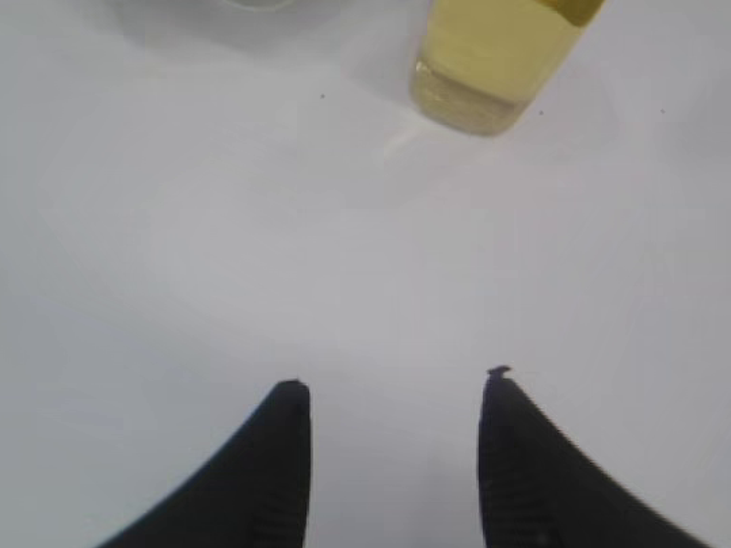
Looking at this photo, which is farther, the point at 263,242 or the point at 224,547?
the point at 263,242

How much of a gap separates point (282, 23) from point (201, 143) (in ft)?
0.253

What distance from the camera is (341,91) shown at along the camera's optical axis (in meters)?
0.346

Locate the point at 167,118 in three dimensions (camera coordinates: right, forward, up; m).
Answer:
(-0.100, 0.340, 0.079)

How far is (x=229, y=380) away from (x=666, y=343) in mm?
219

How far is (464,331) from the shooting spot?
333 mm

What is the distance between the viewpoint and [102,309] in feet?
1.069

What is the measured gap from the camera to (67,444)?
317 mm

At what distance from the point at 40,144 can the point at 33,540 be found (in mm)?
186

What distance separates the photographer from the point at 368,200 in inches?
13.37

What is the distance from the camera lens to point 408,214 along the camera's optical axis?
0.340 meters

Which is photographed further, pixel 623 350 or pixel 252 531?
pixel 623 350

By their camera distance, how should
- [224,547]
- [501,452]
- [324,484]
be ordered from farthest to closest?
[324,484]
[501,452]
[224,547]

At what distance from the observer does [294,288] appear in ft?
1.089

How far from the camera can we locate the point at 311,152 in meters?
0.341

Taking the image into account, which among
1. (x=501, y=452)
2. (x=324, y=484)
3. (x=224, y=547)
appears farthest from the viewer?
(x=324, y=484)

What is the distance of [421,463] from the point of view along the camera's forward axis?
0.324 metres

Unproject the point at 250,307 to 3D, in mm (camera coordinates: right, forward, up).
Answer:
(-56, 330, -16)

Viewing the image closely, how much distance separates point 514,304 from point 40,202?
0.785 ft

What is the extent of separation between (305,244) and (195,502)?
10.15 inches

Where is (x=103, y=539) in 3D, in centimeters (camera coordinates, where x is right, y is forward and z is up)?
(-11.8, 31.3, -12.0)

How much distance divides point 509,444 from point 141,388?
26.1cm

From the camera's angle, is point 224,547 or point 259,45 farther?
point 259,45
